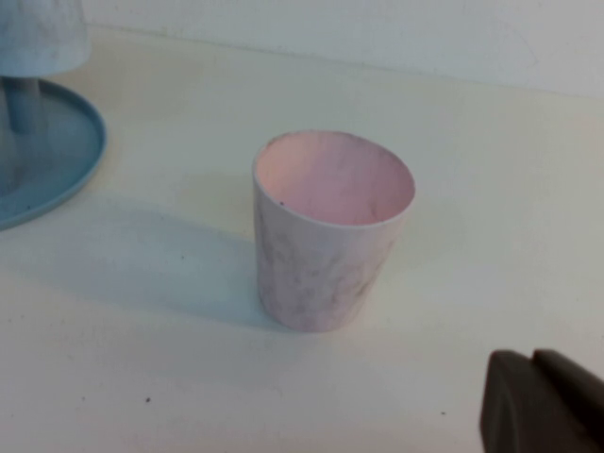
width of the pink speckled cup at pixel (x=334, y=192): 68 mm
